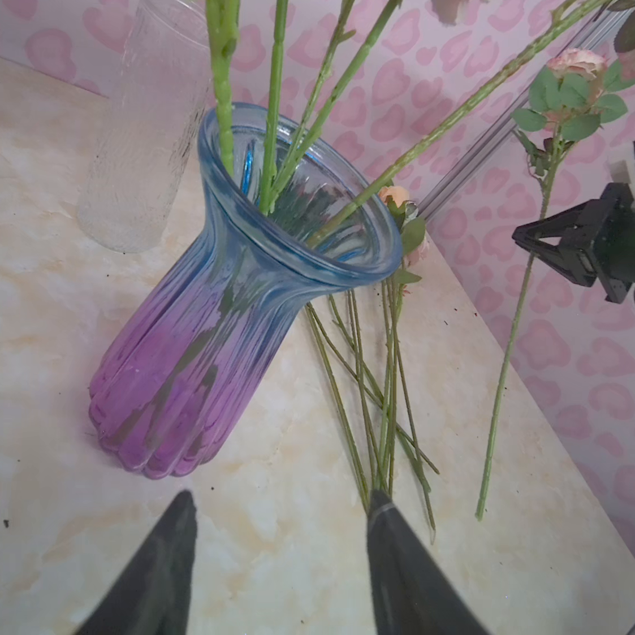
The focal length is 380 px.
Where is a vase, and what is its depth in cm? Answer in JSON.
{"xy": [185, 362], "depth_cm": 20.2}
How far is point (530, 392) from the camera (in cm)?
72.9
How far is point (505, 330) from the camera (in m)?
0.775
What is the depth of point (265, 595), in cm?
26.6
